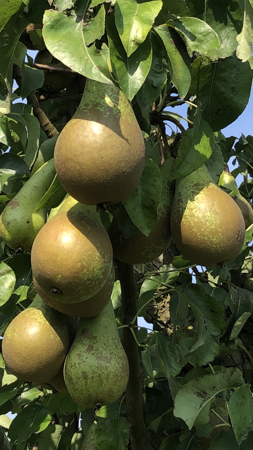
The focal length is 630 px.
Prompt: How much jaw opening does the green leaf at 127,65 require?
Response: Roughly 3.3 centimetres.

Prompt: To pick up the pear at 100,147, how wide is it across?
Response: Roughly 6.8 centimetres.

